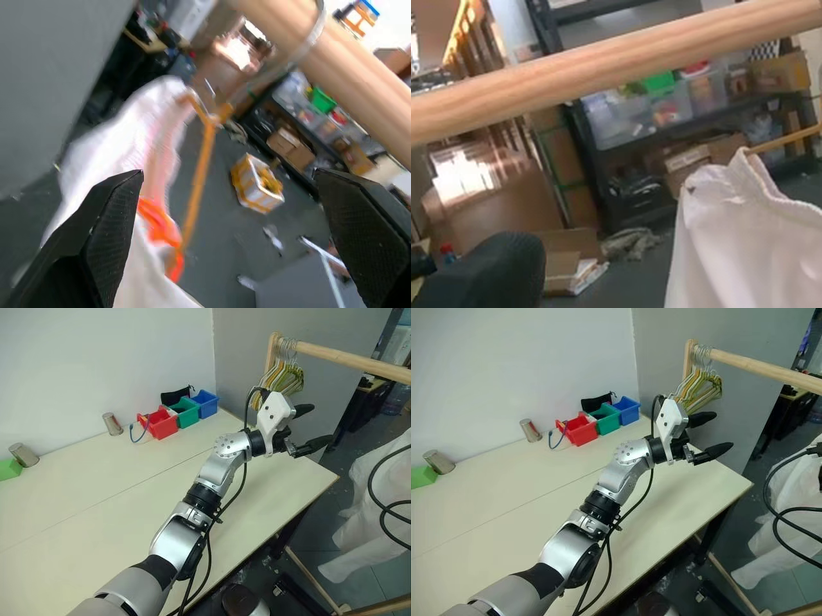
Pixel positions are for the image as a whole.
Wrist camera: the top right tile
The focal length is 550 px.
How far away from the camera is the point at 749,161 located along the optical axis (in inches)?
15.05

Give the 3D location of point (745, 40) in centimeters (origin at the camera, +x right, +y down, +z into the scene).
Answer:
(7.6, -6.6, 32.3)

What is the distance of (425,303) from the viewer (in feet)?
0.245

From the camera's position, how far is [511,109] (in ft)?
1.047

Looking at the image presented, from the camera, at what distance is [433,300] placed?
0.075 metres

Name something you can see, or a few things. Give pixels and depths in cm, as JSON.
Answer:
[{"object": "wooden rail", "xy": [588, 62], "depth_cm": 31.5}]

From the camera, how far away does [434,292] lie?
77 millimetres

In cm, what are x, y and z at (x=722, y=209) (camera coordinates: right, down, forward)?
(7.7, 4.0, 39.0)

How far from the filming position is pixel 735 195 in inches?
15.23

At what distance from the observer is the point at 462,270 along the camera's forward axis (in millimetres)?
82

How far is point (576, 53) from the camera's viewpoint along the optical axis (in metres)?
0.318
